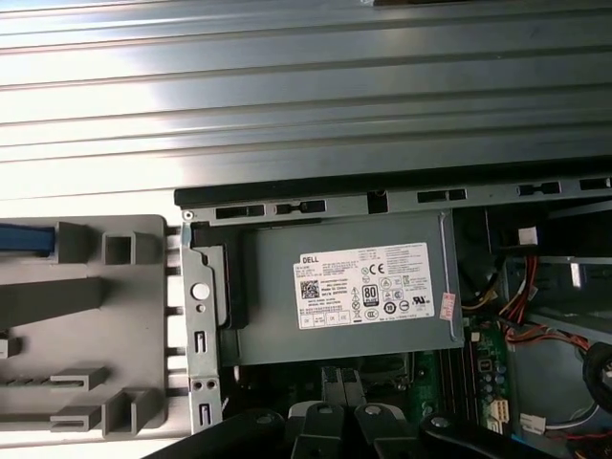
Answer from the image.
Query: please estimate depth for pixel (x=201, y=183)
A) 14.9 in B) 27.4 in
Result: A
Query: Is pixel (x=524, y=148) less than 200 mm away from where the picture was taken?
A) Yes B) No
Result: B
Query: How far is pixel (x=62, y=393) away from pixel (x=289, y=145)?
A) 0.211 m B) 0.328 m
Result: B
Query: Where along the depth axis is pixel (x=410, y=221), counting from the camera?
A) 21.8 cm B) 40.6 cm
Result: A
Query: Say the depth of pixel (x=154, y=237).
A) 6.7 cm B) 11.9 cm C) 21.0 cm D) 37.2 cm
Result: D
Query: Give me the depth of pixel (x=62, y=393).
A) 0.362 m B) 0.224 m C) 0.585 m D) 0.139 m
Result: A
